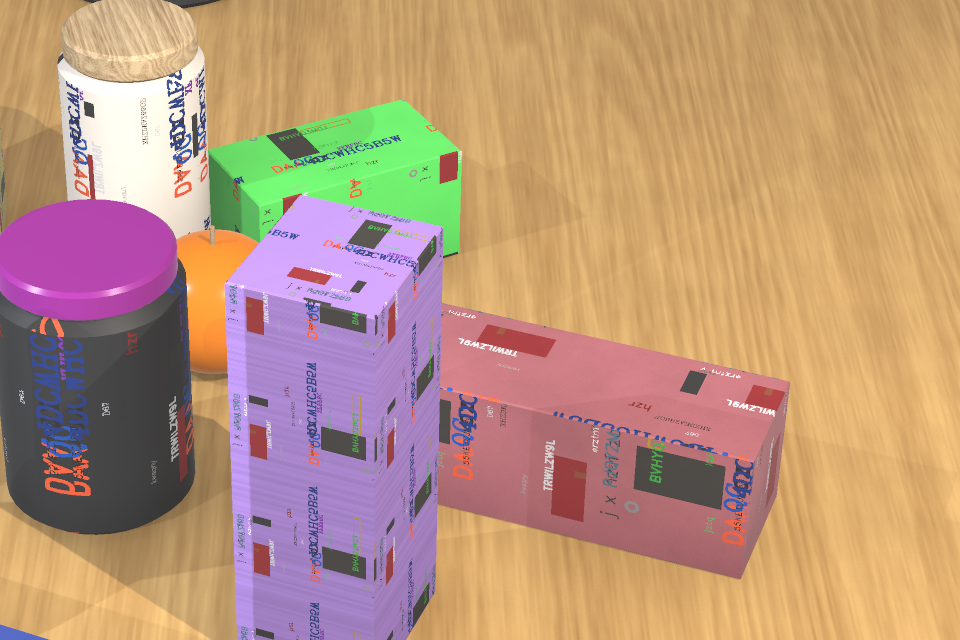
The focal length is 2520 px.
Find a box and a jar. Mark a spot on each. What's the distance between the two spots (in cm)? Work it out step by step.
Box: pixel (607, 440), depth ≈ 114.8 cm
Jar: pixel (136, 110), depth ≈ 125.8 cm
Offset in the image plane ≈ 28.0 cm
Depth offset = 125.8 - 114.8 = 11.0 cm
Total distance = sqrt(offset in the image plane^2 + depth offset^2) = sqrt(28.0^2 + 11.0^2) = 30.1 cm
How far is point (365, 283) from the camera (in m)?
1.003
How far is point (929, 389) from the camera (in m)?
1.295
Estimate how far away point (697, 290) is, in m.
1.365
